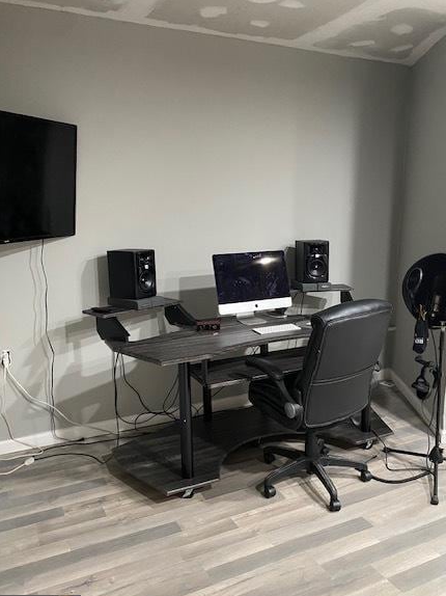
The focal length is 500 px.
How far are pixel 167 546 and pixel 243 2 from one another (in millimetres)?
2708

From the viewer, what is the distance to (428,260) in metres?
2.60

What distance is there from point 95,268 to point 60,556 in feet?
5.09

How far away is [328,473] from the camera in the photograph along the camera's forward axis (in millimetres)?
2769

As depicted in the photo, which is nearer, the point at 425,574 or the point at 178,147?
the point at 425,574

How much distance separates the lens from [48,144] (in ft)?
8.80

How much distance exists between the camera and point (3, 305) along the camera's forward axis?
285 cm

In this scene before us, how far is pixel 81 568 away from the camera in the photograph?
207cm

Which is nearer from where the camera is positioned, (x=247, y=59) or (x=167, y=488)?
(x=167, y=488)

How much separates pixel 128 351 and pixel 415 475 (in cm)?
169

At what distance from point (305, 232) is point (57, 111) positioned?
5.88ft

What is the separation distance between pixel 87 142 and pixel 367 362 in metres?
1.97

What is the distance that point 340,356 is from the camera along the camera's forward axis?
2.31m

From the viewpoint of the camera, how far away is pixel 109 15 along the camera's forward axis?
2819mm

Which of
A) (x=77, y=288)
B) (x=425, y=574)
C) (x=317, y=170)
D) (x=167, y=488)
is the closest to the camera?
(x=425, y=574)

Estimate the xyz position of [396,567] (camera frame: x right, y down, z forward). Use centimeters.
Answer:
(71, 110, 206)

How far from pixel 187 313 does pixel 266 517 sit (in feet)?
4.32

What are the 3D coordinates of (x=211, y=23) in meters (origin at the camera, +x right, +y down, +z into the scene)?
(-0.07, -1.61, 2.95)

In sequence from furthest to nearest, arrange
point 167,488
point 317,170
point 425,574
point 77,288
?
point 317,170 > point 77,288 > point 167,488 > point 425,574

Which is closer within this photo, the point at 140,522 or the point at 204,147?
the point at 140,522

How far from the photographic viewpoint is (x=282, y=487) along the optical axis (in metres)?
2.65

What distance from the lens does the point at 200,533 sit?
2.29 meters

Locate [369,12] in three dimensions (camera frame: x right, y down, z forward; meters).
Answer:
(0.82, -1.59, 2.79)
